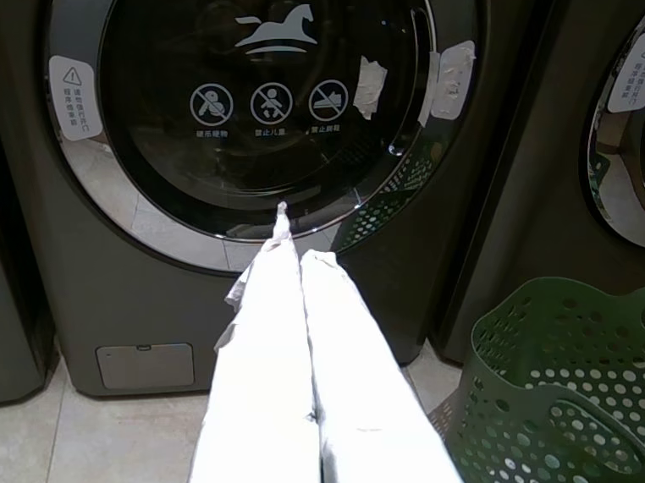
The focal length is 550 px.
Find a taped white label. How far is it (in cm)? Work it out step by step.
Position in the image: (68, 70)
Opposite edges: (68, 58), (81, 138)
Size in pixels = sqrt((81 - 68)^2 + (138 - 58)^2) = 81 px
Physical size ≈ 9.1 cm
Distance = focal length * physical size / size in pixels = 550 * 9.1 / 81 = 61.8 cm
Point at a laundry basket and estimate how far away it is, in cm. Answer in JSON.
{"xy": [617, 436], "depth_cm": 59.6}
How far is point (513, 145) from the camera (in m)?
0.799
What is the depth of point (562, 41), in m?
0.692
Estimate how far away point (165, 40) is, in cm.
62.0
